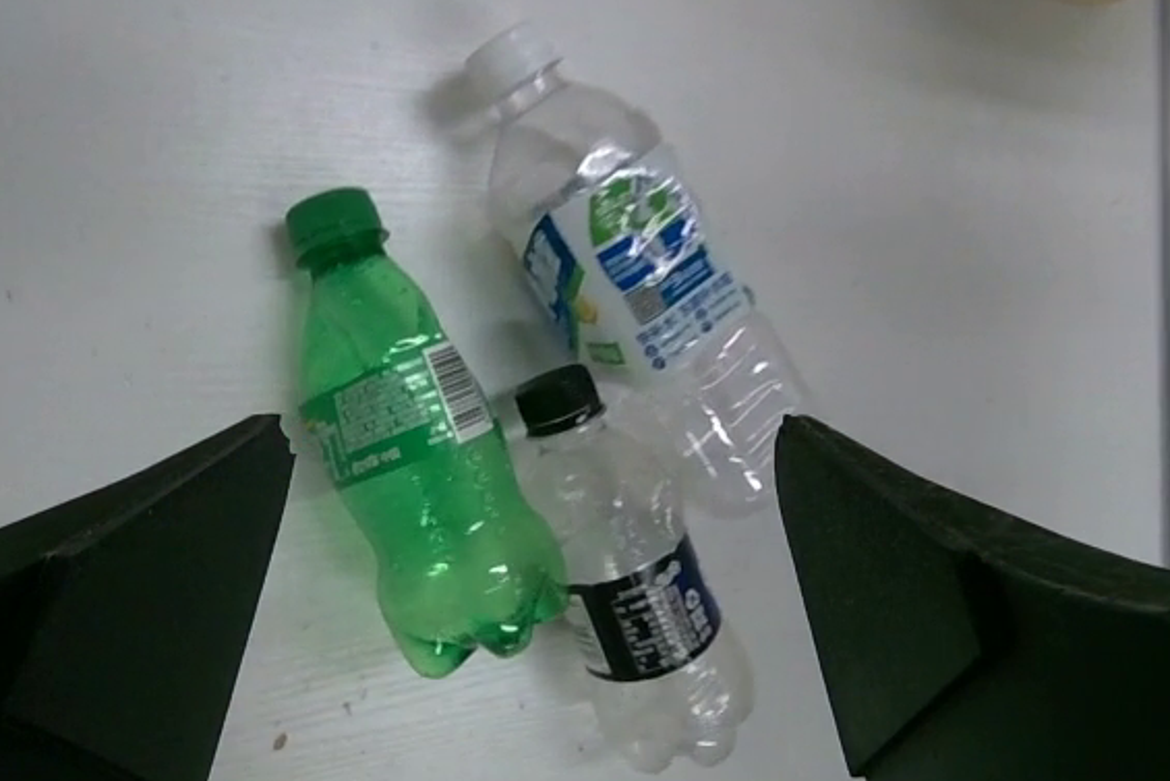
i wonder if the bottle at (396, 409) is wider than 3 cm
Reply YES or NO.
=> YES
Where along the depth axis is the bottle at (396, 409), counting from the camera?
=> The depth is 0.243 m.
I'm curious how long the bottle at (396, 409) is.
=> Maybe 0.158 m.
